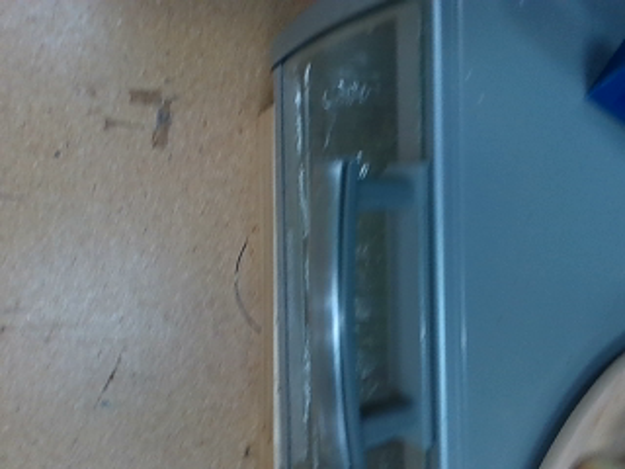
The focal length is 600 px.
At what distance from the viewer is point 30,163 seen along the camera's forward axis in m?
0.438

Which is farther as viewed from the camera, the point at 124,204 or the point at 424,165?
the point at 124,204

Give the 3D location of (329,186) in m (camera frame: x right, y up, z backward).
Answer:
(0.003, 0.018, -0.237)

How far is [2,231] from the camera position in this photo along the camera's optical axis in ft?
1.430

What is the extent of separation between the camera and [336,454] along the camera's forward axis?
24.2 cm

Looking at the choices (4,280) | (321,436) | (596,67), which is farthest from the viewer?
(4,280)

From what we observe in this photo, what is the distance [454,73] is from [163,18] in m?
0.281

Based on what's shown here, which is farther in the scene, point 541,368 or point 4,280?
point 4,280

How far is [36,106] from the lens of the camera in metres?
0.436

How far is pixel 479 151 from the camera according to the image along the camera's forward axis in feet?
0.859

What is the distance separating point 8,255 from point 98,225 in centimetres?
6.5

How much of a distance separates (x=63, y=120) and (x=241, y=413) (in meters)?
0.266

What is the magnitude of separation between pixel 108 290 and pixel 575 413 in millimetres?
337

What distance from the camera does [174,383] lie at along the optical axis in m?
0.475

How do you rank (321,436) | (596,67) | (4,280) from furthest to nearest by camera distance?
(4,280), (596,67), (321,436)

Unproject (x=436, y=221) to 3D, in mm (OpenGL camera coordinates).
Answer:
(50, 4, -261)

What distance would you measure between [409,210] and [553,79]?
8.9 centimetres

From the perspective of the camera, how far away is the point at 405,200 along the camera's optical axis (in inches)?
10.13

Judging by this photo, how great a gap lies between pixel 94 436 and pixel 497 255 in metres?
0.351

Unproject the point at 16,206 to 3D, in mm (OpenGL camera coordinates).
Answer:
(-222, 19, -437)

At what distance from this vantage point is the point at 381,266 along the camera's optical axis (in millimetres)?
283

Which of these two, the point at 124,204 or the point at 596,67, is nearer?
the point at 596,67

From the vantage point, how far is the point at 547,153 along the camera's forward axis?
27.1 centimetres
